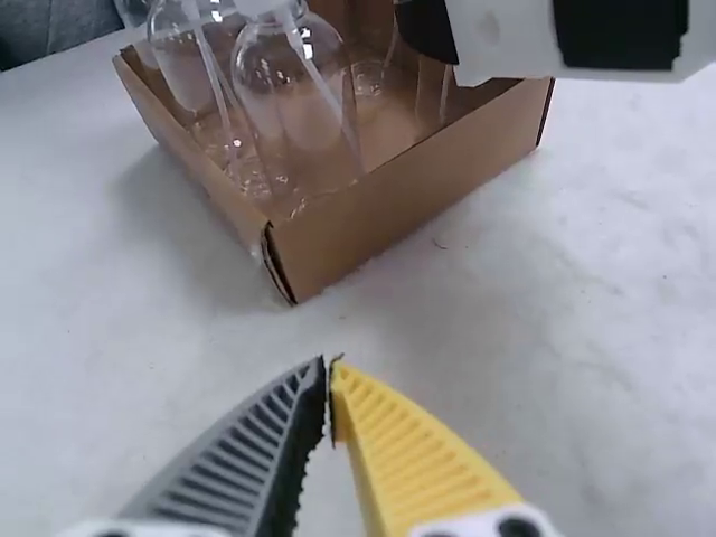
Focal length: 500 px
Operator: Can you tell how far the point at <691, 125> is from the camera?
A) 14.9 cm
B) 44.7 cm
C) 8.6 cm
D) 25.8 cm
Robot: D
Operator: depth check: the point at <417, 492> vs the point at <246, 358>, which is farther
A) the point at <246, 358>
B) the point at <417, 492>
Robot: A
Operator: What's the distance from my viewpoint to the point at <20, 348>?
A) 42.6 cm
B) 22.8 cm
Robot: B
